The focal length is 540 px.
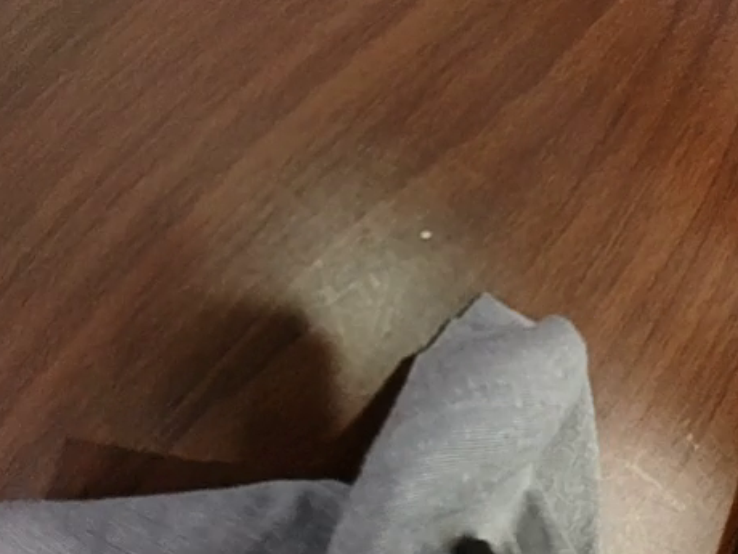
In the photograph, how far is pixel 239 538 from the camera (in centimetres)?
10.1

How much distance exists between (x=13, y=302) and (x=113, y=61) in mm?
60

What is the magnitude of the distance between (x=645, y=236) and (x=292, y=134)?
0.09 metres

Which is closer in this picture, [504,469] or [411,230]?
[504,469]

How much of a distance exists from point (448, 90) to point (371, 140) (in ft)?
0.07

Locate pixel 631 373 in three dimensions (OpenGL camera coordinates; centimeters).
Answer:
(6.2, -2.3, -11.6)

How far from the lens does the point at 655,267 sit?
0.395 feet

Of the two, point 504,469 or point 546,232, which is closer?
point 504,469

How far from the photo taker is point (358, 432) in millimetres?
108

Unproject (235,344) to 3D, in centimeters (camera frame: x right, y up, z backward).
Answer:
(-2.8, -1.4, -10.8)

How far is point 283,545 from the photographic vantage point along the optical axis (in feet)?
0.33

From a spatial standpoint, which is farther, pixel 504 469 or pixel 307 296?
pixel 307 296

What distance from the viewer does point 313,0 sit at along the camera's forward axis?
12.1 cm

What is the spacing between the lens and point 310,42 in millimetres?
119

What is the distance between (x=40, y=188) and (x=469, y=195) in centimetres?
9.8

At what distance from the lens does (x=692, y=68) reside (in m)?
0.13

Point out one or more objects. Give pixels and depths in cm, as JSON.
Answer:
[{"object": "grey cloth", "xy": [478, 444], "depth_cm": 8.6}]

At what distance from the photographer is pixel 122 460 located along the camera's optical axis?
0.336ft
